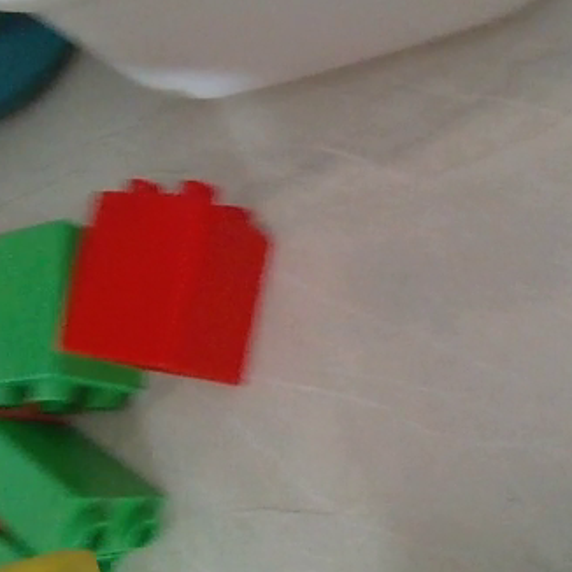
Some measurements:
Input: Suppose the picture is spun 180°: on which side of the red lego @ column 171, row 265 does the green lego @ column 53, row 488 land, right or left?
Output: Right.
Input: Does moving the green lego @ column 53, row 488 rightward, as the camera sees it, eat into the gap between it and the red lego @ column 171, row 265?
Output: Yes.
